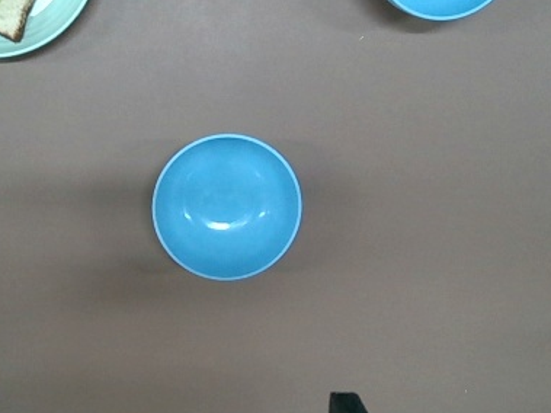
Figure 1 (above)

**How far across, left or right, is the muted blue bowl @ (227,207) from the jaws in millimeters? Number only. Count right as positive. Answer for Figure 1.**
35

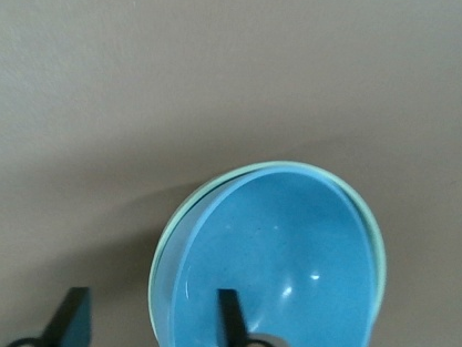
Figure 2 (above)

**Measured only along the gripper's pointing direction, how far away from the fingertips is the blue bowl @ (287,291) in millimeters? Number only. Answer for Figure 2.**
106

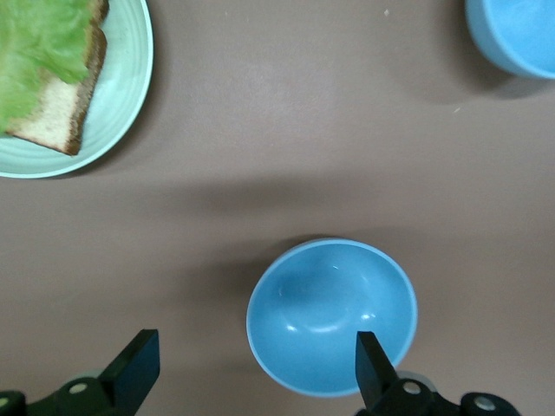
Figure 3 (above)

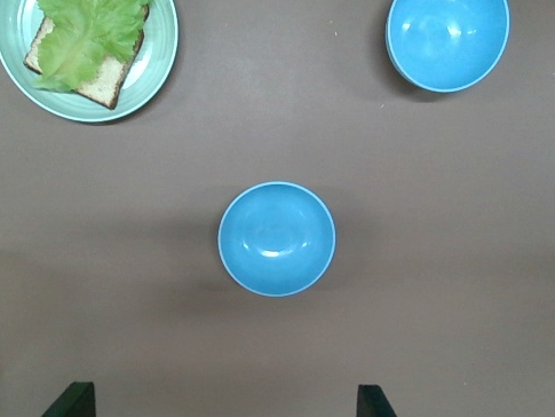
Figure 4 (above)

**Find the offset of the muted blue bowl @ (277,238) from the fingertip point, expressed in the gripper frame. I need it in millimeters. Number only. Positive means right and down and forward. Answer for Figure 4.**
[35, -13, 383]

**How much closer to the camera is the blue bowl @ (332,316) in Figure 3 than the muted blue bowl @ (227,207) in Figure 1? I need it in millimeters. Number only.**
241

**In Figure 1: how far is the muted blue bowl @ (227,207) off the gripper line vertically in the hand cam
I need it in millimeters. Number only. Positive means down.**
-13

